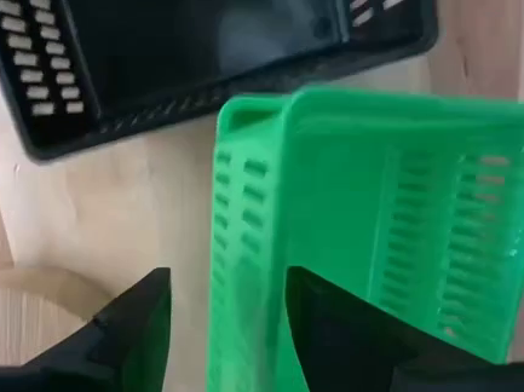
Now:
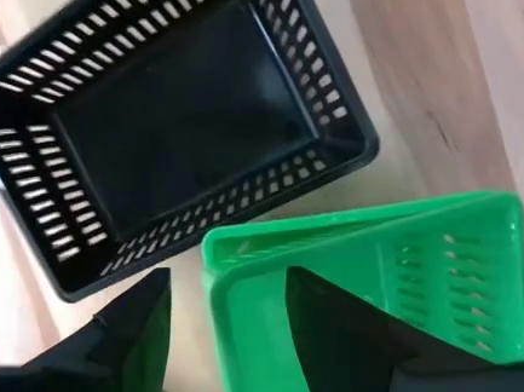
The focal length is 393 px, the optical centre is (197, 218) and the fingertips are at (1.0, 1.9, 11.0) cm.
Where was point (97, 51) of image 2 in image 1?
out of view
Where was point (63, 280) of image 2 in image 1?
[34, 137]
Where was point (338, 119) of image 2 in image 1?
[387, 9]
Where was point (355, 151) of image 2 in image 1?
[406, 39]
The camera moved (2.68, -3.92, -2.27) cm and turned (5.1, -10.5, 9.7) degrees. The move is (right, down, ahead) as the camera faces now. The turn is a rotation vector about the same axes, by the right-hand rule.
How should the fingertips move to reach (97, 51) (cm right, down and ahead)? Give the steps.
In image 1: out of view, so can't triangulate
Depth by eye ≈ 19.9 cm
Right of the camera = (x - centre x) × depth / focal length = (97 - 197) × 19.9 / 393 = -5.1 cm
Down from the camera = (y - centre y) × depth / focal length = (51 - 218) × 19.9 / 393 = -8.5 cm
Offset = (right, down, depth) - fingertips = (-5.1, -8.5, 19.9) - (1.0, 1.9, 11.0) = (-6.1, -10.4, 8.9) cm
Is that point where the fingertips would close? no
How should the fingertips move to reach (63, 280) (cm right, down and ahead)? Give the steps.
In image 1: (34, 137)
Lens distortion: small
Without the rotation = (34, 137) rotated by (-5.1, 10.5, -9.7) degrees = (107, 197)
Disparity in y = 197 - 280 = -83 px
Pixels from centre = 197 - 218 = -21 px
Depth = (focal length × move down - pixels from centre × move ahead) / disparity = (393 × (-3.92) - (-21) × (-2.27)) / (-83) = (-1540.56 - 47.67) / (-83) = -1588.23 / (-83) = 19.1 cm
Right of the camera = (x - centre x) × depth / focal length = (63 - 197) × 19.1 / 393 = -6.5 cm
Down from the camera = (y - centre y) × depth / focal length = (280 - 218) × 19.1 / 393 = 3.0 cm
Offset = (right, down, depth) - fingertips = (-6.5, 3.0, 19.1) - (1.0, 1.9, 11.0) = (-7.5, 1.1, 8.1) cm
Is that point where the fingertips would close? no
